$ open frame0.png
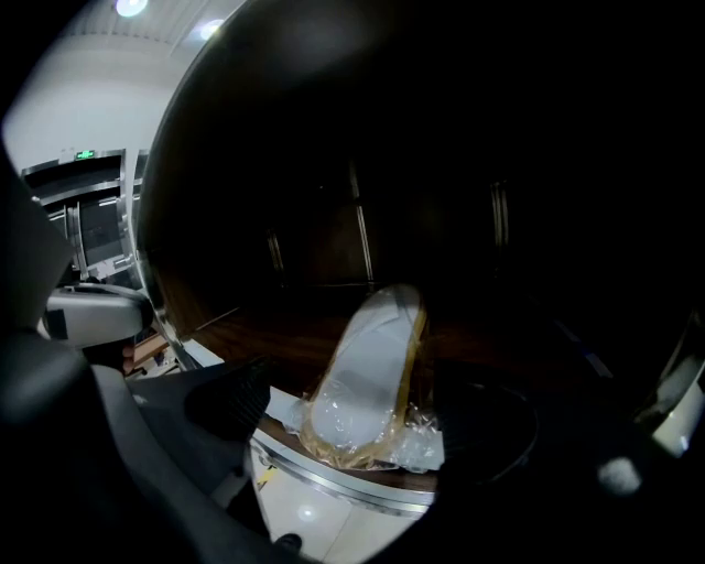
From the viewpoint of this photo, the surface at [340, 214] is 465 millimetres away.
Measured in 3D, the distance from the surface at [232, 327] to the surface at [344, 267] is 346 millimetres.
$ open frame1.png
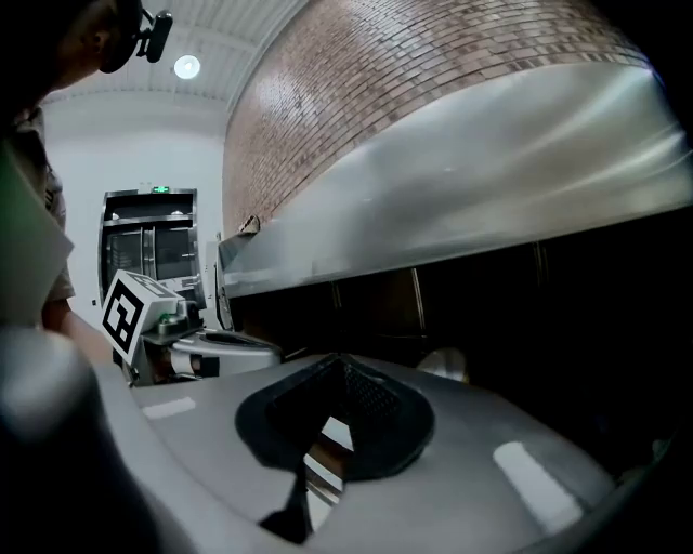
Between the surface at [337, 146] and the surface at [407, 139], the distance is 885 millimetres.
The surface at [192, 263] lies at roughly 2511 millimetres from the camera.
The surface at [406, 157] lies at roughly 69 millimetres from the camera.
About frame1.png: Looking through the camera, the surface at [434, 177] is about 62 millimetres away.
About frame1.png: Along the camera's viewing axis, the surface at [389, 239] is 82 millimetres out.
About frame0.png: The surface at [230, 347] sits 249 millimetres from the camera.
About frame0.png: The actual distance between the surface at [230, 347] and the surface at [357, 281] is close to 371 millimetres.
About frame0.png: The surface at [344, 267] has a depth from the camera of 514 millimetres.
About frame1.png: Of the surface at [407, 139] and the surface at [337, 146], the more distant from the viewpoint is the surface at [337, 146].
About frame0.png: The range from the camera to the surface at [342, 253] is 504 millimetres.
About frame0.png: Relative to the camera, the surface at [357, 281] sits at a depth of 511 millimetres.
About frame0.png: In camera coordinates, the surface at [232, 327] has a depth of 333 millimetres.
